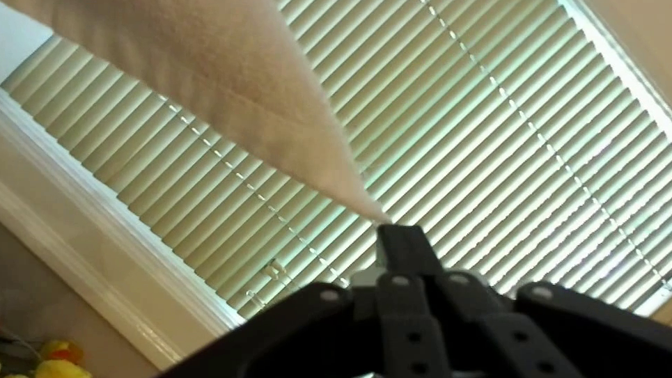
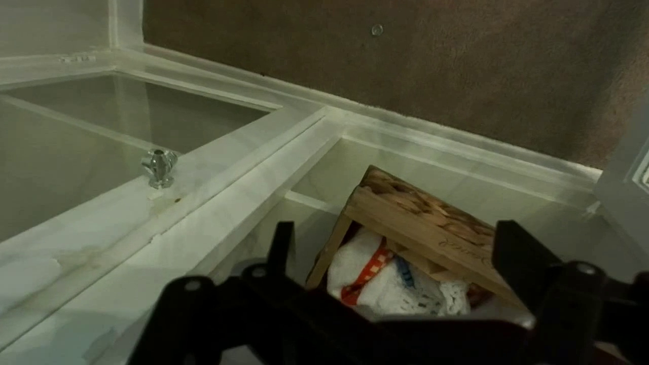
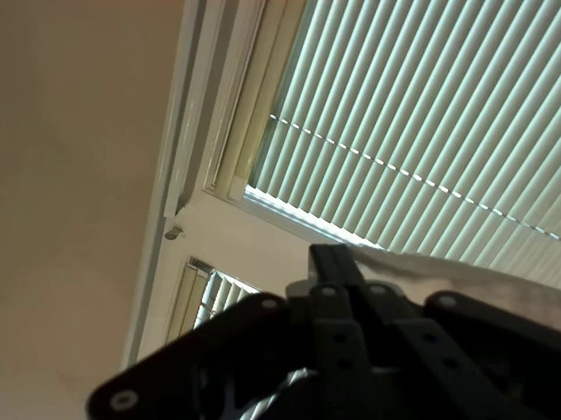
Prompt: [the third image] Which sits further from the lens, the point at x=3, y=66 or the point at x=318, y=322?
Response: The point at x=3, y=66

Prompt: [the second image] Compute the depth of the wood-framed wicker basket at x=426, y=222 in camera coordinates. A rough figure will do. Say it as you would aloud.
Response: Thirty-five centimetres

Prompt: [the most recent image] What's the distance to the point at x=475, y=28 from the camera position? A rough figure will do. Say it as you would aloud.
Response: Fifty-four centimetres

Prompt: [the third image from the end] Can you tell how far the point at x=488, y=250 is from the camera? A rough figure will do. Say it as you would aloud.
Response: Sixty-nine centimetres

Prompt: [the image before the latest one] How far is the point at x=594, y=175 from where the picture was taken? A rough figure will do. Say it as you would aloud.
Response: Seventy centimetres

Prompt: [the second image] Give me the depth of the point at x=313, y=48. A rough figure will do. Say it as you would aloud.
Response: Eighty-three centimetres

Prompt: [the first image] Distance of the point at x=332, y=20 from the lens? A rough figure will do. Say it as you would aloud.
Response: Sixty-two centimetres

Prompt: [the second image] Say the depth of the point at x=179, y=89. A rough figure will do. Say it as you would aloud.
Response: Seventy-eight centimetres

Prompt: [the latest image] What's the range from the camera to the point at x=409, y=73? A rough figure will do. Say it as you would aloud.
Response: Fifty-eight centimetres

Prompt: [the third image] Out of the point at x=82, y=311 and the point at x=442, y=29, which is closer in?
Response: The point at x=442, y=29

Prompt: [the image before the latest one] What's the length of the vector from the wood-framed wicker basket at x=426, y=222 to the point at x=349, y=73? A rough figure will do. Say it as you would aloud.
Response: Fifty-six centimetres

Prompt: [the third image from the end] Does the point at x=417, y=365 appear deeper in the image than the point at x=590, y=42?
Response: No

